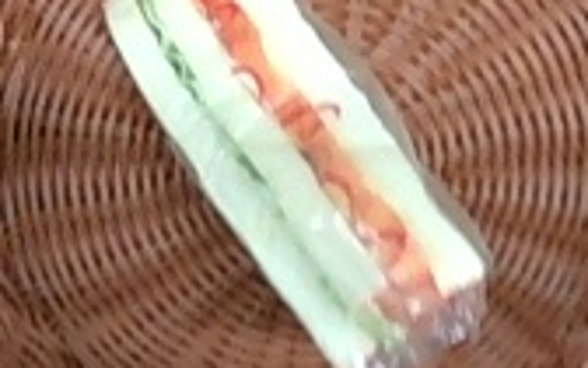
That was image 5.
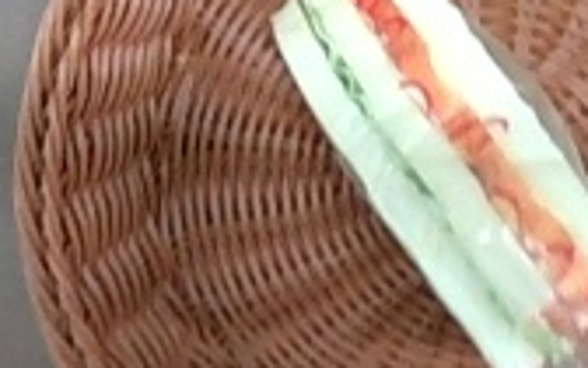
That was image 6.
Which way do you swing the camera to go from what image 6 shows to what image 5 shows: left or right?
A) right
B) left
A
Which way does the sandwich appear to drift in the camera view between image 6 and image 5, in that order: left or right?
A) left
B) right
A
